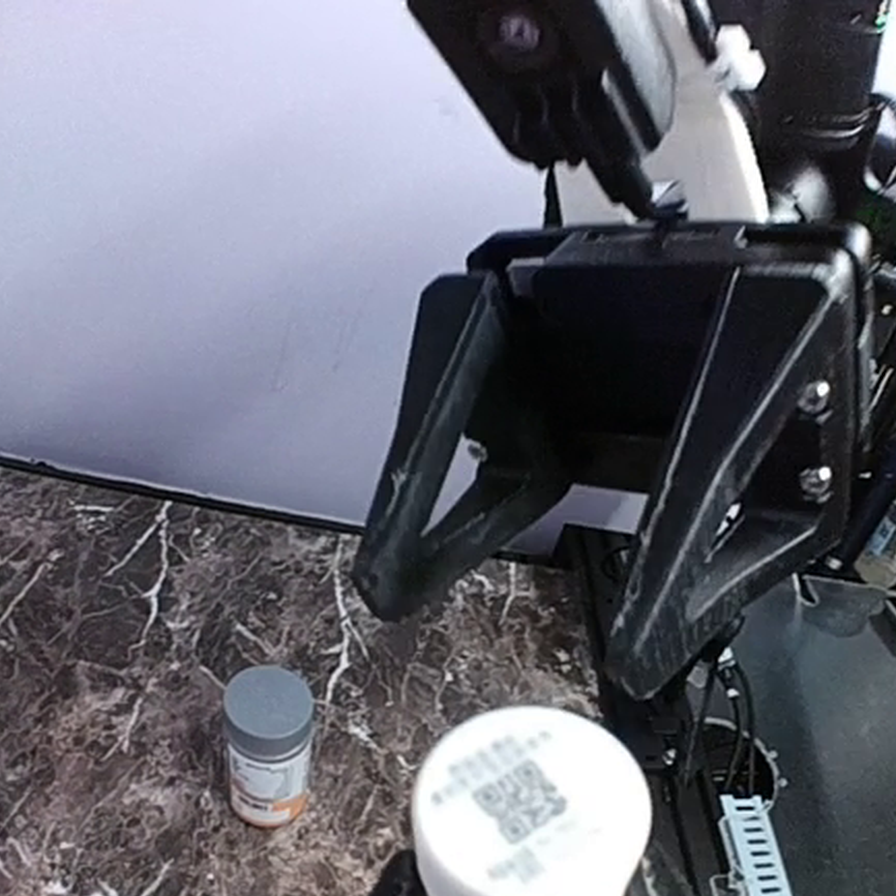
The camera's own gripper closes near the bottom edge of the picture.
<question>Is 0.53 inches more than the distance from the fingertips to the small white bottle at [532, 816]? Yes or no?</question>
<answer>No.</answer>
